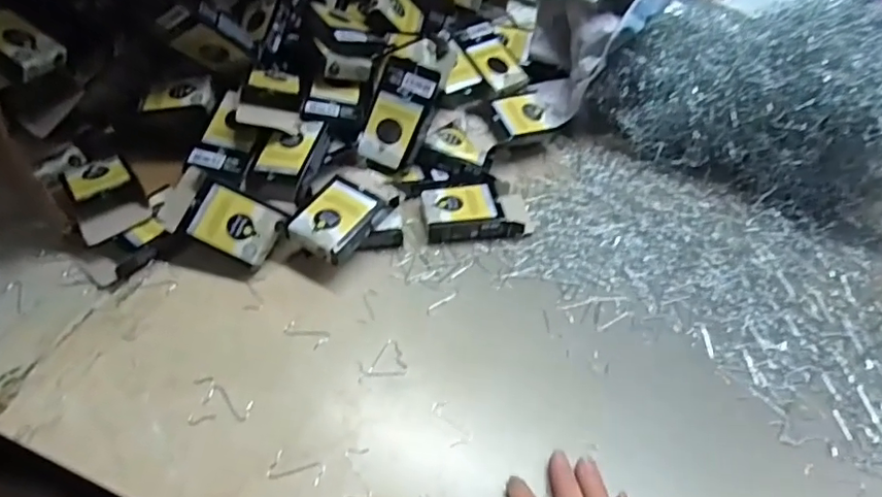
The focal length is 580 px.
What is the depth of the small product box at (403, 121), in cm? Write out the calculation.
Edge pixels: (416, 63), (380, 170)
Real size ≈ 10.6 cm
Size in pixels = sqrt((416 - 380)^2 + (170 - 63)^2) = 113 px
Distance = focal length * real size / size in pixels = 580 * 10.6 / 113 = 54.4 cm
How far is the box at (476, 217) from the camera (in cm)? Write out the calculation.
Edge pixels: (422, 216), (526, 208)
Real size ≈ 9.6 cm
Size in pixels = sqrt((526 - 422)^2 + (216 - 208)^2) = 104 px
Distance = focal length * real size / size in pixels = 580 * 9.6 / 104 = 53.5 cm
